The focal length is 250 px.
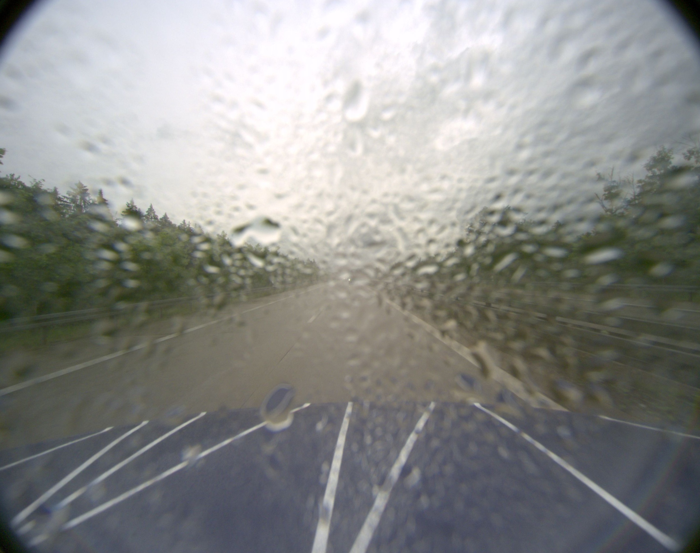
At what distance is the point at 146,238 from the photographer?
49.8 ft

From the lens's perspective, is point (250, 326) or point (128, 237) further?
point (128, 237)

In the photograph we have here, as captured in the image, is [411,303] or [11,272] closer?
[11,272]

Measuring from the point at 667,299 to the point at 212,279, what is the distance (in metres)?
29.4

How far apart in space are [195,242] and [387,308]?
80282mm

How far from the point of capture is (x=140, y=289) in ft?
40.7

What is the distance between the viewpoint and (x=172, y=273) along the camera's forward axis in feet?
45.2

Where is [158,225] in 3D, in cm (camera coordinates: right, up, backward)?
(-4045, 1115, -5146)

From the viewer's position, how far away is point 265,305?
15.4m

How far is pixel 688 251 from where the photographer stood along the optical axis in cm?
1422

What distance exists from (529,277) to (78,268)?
35162 mm

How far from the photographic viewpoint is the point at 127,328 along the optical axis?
961 cm

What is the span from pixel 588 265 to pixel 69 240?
1288 inches

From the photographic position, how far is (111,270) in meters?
11.2

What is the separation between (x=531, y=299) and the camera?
15330mm

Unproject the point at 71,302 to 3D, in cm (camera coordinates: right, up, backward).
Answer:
(-1113, -94, -977)

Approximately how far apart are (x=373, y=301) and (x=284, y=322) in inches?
284

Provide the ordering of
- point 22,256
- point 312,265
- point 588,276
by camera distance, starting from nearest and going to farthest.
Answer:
1. point 22,256
2. point 588,276
3. point 312,265

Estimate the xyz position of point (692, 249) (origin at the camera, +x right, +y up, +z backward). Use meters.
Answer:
(19.71, 1.70, -14.19)

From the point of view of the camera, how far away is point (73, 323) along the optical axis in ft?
23.7

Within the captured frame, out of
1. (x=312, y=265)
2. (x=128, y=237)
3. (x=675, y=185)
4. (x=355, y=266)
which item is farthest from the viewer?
(x=312, y=265)

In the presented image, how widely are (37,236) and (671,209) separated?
6057 cm

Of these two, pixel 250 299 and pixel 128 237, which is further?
pixel 250 299
